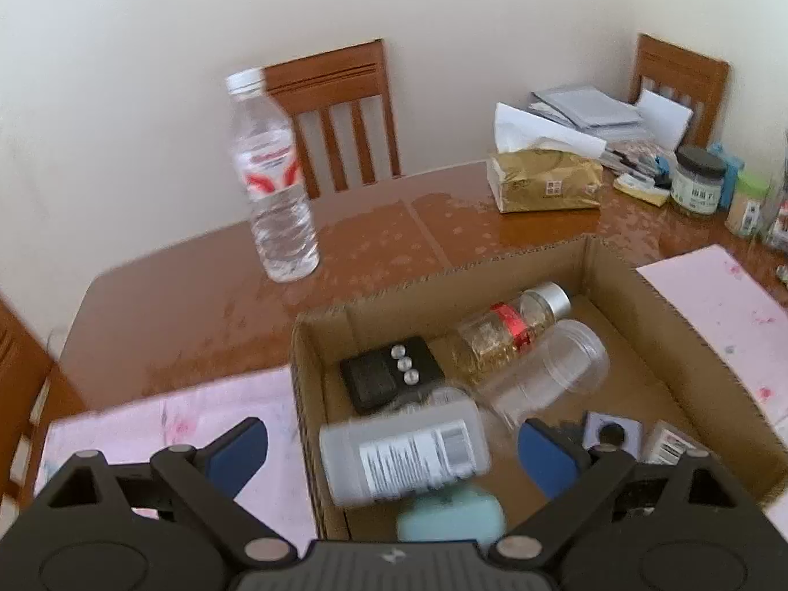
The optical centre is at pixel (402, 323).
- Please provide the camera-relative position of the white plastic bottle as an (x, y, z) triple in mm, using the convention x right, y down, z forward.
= (5, 67, 200)
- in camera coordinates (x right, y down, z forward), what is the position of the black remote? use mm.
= (-2, 36, 307)
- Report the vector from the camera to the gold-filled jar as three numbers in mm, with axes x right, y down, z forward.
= (76, 3, 279)
